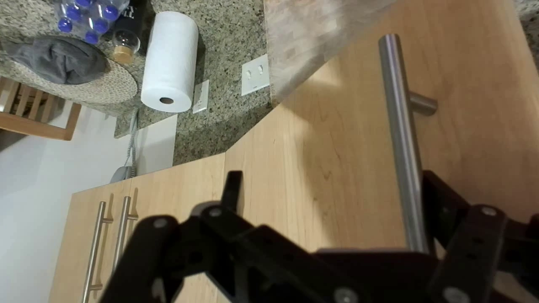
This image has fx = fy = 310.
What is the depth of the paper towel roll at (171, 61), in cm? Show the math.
Physical span ~ 14.6 cm
Edges: (146, 58), (195, 64)
Span in the image = sqrt((195 - 146)**2 + (64 - 58)**2) = 49 px
Depth = focal length * physical span / span in the image = 310 * 14.6 / 49 = 92.4 cm
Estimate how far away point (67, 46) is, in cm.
91.8
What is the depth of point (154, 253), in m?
0.091
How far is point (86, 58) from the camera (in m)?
0.945
